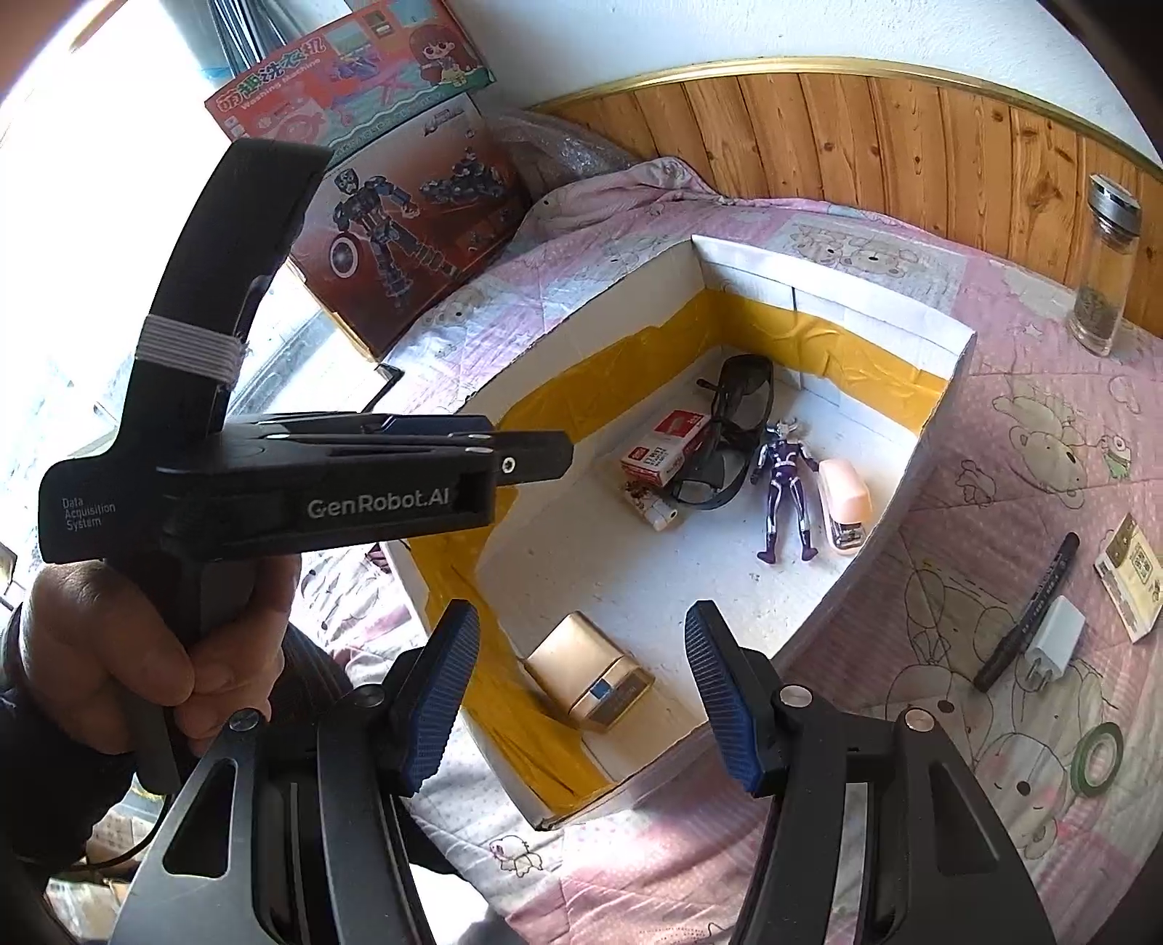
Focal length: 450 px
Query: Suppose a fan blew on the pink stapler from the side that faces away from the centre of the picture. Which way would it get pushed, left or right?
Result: left
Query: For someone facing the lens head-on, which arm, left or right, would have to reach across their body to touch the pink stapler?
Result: right
